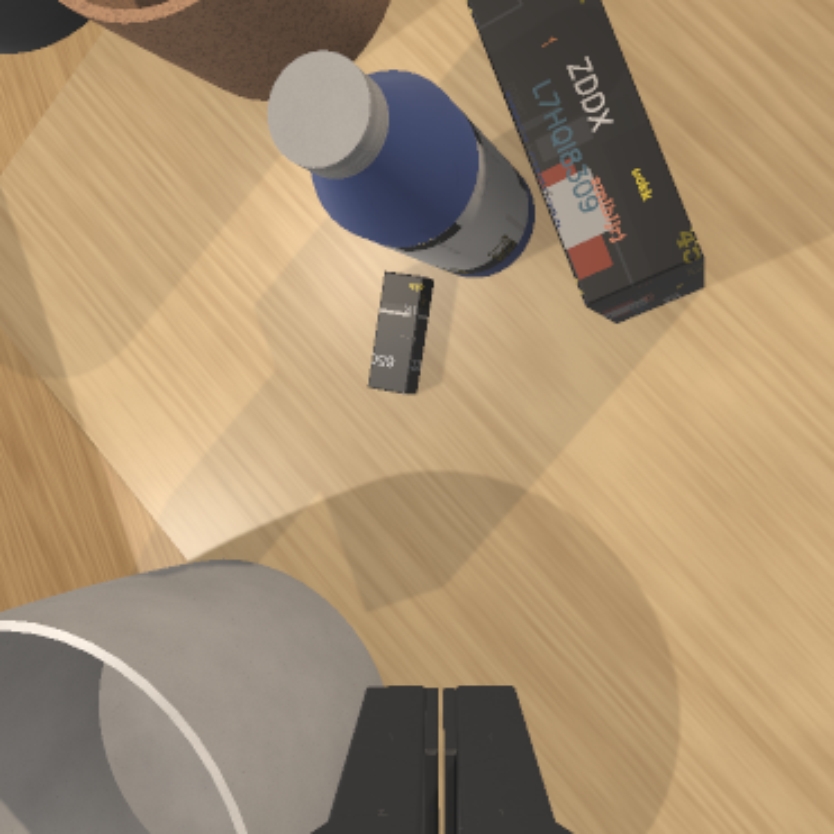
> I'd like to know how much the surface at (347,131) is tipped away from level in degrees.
1
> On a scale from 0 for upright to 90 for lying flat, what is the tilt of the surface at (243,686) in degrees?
1
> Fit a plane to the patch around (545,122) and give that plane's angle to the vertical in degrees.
90
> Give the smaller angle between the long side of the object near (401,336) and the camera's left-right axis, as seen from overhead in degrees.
81
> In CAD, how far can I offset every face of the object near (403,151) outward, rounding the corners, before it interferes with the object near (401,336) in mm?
7
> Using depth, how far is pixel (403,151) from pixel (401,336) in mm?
135
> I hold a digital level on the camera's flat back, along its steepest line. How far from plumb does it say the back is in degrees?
70
